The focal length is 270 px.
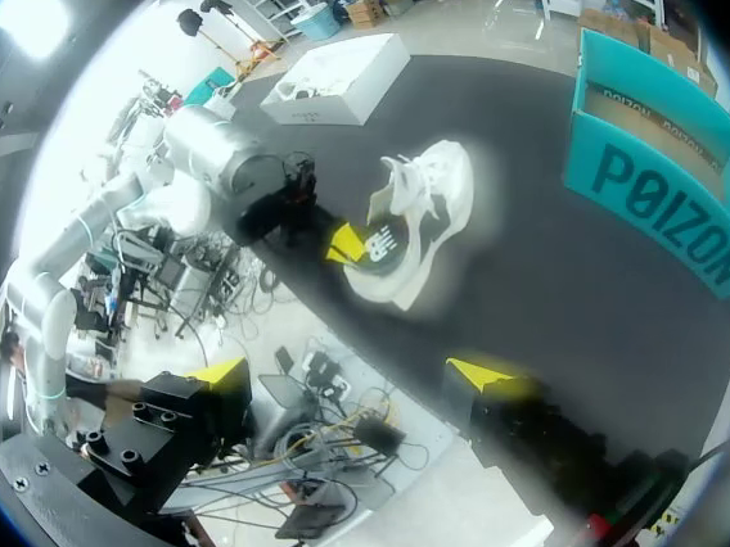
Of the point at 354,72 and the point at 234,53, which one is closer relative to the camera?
the point at 354,72

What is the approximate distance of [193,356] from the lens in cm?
191.1

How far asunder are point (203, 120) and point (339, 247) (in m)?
0.29

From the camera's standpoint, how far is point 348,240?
0.988 ft

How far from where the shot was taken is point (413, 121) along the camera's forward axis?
501 mm

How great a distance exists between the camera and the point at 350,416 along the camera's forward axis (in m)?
1.04

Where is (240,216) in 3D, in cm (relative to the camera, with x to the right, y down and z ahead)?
(-13.1, -6.0, 26.2)

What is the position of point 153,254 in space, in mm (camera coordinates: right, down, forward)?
(-1713, -139, 1717)

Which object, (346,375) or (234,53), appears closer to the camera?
(346,375)

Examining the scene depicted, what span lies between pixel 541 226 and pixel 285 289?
1.45m

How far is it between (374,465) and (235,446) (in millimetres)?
632

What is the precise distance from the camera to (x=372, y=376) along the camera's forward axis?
1069 mm

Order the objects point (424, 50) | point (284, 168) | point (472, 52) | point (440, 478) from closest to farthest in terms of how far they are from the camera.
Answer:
point (284, 168), point (440, 478), point (472, 52), point (424, 50)

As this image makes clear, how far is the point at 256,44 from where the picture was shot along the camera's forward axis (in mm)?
3296

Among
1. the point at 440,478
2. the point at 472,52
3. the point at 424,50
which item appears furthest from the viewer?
the point at 424,50

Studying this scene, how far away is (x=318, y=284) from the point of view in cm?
49.7

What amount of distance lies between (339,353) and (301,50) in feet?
13.74

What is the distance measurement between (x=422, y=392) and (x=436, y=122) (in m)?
0.49

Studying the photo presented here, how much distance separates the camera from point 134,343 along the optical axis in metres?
2.87

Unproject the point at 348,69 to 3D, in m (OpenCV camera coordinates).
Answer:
(-0.035, -0.551, 0.584)

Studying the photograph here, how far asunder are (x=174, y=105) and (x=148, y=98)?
194mm

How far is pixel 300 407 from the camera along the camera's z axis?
1049 mm
